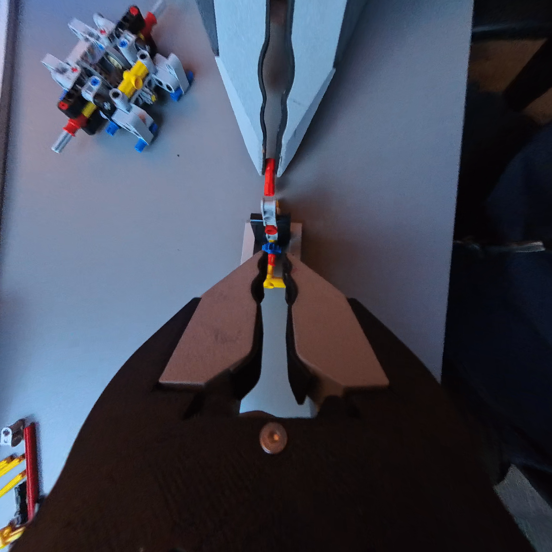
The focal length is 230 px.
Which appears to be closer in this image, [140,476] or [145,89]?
[140,476]

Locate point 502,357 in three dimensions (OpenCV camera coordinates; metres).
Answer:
(0.205, 0.074, 0.210)

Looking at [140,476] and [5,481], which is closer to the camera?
[140,476]

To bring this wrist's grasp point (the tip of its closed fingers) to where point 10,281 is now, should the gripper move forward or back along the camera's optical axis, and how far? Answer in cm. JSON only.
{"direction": "forward", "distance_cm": 2.1}

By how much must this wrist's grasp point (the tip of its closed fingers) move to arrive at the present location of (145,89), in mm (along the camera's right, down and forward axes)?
(-90, -113, 7)

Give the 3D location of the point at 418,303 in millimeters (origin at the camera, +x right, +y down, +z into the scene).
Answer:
(101, 19, 164)

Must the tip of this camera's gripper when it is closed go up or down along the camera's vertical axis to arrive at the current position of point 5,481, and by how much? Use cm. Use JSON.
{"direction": "down", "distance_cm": 16.2}

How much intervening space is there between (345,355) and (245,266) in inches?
2.51

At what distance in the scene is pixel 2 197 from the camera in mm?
177

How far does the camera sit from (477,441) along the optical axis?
251 millimetres

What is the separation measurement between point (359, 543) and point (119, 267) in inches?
7.60

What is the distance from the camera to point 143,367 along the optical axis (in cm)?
6.8

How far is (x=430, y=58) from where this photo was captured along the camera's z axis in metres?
0.172

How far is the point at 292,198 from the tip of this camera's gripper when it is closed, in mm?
48

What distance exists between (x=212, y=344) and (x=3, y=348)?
8.10 inches

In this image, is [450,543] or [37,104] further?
[37,104]

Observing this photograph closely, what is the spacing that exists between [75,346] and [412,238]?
25.8cm

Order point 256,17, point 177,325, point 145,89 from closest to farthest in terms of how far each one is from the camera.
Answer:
point 177,325
point 256,17
point 145,89

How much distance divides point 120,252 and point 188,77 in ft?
0.458

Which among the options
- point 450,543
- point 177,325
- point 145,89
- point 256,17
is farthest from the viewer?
point 145,89

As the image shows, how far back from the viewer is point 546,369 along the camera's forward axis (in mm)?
181

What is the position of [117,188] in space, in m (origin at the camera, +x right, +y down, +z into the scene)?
(-0.119, -0.066, 0.175)

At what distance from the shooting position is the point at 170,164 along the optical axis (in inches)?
6.87

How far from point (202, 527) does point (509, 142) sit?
400mm

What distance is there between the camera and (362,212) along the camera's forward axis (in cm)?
16.9

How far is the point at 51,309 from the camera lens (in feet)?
0.562

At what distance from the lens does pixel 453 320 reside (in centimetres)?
25.0
